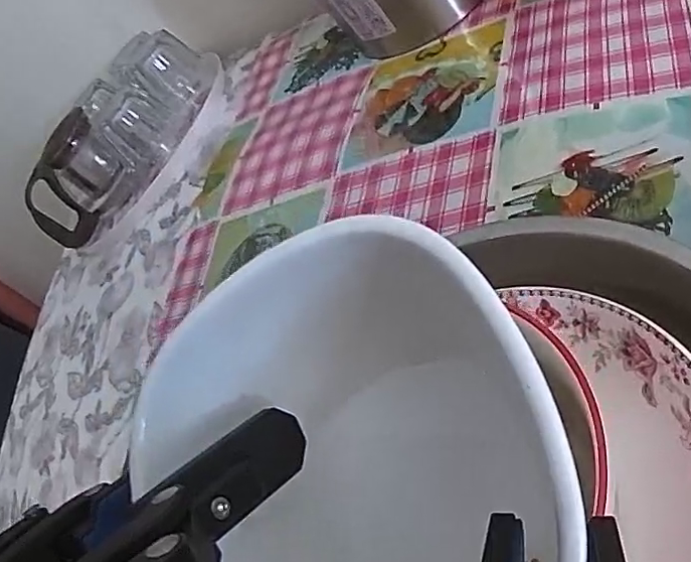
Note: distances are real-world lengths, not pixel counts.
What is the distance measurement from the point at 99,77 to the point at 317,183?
0.556 m

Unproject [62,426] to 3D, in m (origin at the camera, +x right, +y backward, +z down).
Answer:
(-0.283, -0.547, 0.124)

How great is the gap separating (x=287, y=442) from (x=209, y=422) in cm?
2.2

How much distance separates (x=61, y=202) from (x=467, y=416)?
66.3 cm

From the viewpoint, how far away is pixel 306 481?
0.550 feet

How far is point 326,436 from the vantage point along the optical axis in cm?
16.8

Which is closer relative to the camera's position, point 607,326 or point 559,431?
point 559,431

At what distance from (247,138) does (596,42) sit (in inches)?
12.51

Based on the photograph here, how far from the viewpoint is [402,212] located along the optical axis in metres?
0.370

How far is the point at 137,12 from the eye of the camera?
702 mm

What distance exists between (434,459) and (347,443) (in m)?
0.028

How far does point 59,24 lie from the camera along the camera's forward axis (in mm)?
737

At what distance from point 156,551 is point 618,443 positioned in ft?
0.512

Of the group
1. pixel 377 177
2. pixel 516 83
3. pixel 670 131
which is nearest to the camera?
pixel 670 131

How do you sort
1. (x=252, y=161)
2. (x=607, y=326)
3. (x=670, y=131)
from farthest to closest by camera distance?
(x=252, y=161) > (x=670, y=131) > (x=607, y=326)

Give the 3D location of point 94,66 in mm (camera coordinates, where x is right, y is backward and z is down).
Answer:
(-375, -797, -304)

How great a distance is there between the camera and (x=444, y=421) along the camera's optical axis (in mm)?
146

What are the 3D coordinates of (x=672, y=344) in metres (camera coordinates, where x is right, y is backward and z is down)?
(0.097, -0.166, 0.018)

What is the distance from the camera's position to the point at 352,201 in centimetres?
40.4

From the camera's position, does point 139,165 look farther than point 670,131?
Yes

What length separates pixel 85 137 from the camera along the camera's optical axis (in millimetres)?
644

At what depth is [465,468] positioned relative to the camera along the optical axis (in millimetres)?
140
